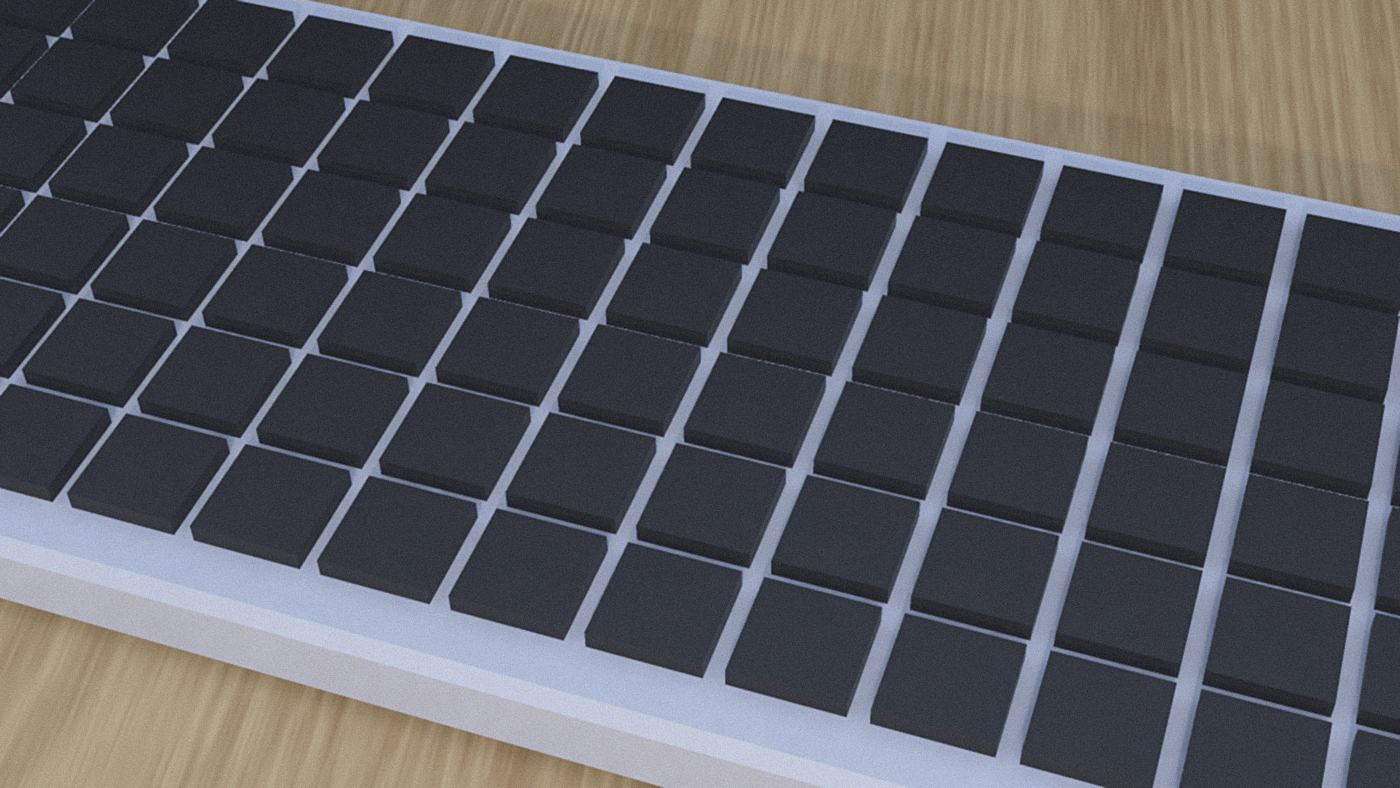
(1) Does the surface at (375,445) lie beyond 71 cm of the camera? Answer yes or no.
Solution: no
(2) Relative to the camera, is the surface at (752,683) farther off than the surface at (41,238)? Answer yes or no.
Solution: no
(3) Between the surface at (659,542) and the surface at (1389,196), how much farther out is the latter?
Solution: 7.0 cm
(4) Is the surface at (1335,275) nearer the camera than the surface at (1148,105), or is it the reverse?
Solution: the surface at (1335,275)
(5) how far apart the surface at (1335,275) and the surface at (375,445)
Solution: 14.4 cm
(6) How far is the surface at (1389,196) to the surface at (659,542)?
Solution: 14.9 cm
